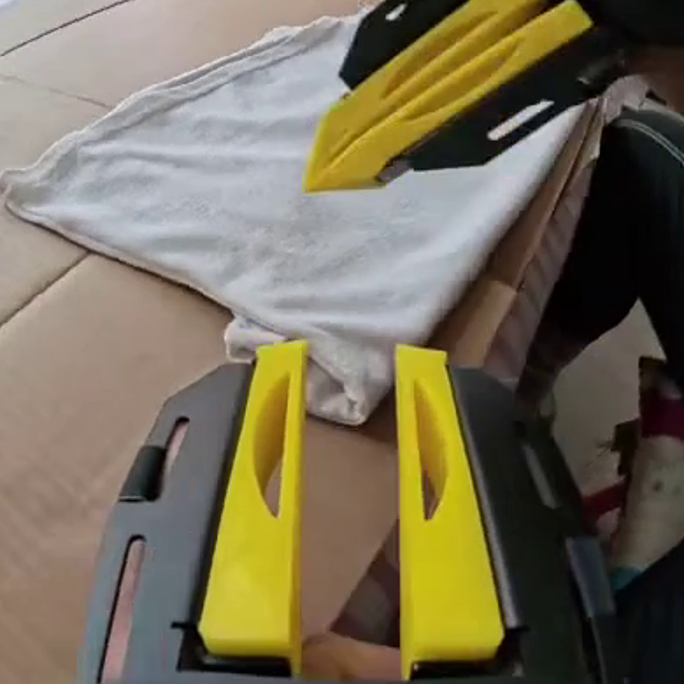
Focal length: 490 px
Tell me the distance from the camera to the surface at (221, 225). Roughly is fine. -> 502 millimetres
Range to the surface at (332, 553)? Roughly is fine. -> 336 millimetres
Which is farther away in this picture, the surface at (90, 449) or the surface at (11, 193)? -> the surface at (11, 193)
